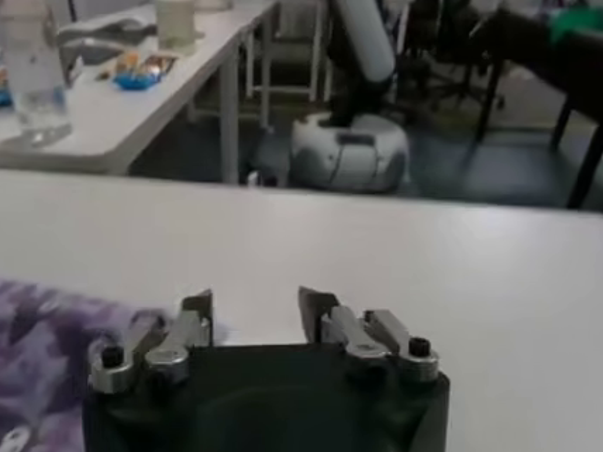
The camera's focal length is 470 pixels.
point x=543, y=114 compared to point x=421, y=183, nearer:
point x=421, y=183
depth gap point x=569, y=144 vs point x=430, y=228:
2.5 m
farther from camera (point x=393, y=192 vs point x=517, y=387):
point x=393, y=192
